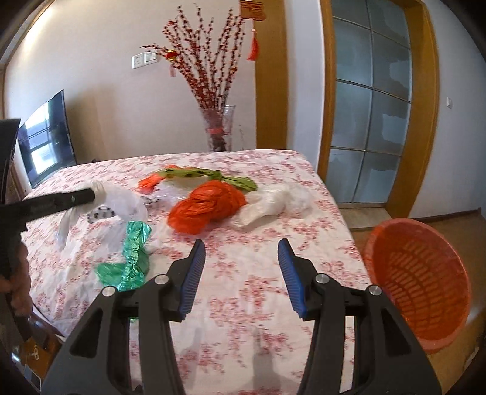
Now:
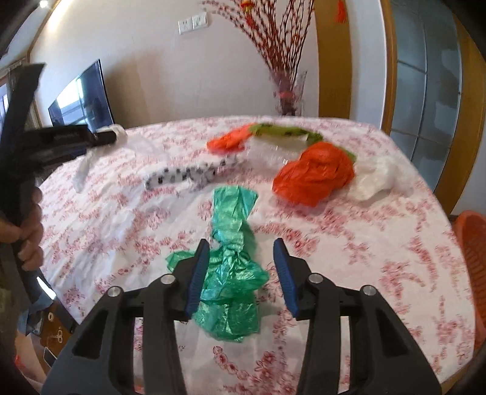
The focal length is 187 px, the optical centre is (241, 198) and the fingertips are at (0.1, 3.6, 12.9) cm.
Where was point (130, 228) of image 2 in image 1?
[79, 251]
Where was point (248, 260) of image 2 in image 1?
[139, 271]
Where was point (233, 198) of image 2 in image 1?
[137, 229]
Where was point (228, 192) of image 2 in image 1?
[135, 225]
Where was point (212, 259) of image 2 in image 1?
[121, 270]
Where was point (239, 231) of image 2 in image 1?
[136, 252]
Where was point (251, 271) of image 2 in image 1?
[138, 277]
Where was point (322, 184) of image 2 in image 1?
[198, 217]
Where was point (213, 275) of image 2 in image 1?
[119, 279]
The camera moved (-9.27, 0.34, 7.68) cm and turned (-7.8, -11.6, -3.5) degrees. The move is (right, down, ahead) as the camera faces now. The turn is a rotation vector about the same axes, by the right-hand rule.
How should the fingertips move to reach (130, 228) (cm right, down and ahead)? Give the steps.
Match in image 1: (79, 251)
Lens distortion: too large to triangulate
Depth by eye ≈ 20.5 cm
Right of the camera ≈ -14.1 cm
Down from the camera ≈ 3.9 cm
From the fingertips = (right, down, depth) - fingertips = (-14.1, 3.9, 20.5) - (0.1, 3.6, 12.9) = (-14.2, 0.3, 7.6) cm
Would closing now pinch that exact spot? no
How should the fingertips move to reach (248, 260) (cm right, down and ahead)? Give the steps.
Match in image 1: (139, 271)
Lens distortion: too large to triangulate
Depth by eye ≈ 14.4 cm
Right of the camera ≈ 0.6 cm
Down from the camera ≈ 5.0 cm
From the fingertips = (right, down, depth) - fingertips = (0.6, 5.0, 14.4) - (0.1, 3.6, 12.9) = (0.5, 1.4, 1.5) cm
Would closing now pinch that exact spot? maybe
